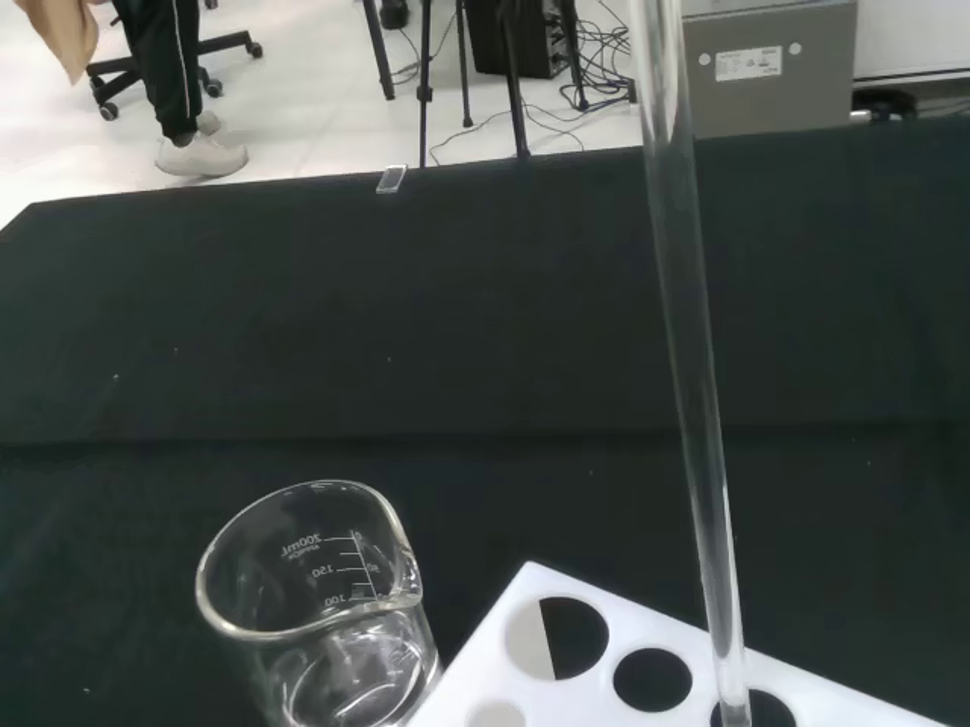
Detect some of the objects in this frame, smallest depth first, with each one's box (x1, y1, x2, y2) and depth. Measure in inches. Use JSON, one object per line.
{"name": "clear glass rod", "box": [630, 0, 752, 727], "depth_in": 6.1}
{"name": "clear glass beaker", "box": [196, 480, 440, 727], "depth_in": 13.8}
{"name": "black tripod", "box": [417, 0, 473, 168], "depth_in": 73.3}
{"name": "gray metal box", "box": [682, 0, 858, 138], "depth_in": 80.8}
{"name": "black tripod", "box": [497, 0, 530, 159], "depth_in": 94.4}
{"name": "white shoe", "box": [156, 133, 249, 177], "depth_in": 109.3}
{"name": "black computer case", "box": [465, 0, 568, 79], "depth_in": 112.7}
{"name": "white shoe", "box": [197, 111, 221, 136], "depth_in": 117.6}
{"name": "black tripod", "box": [362, 0, 396, 100], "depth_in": 119.7}
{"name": "black office chair", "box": [86, 0, 264, 121], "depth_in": 133.5}

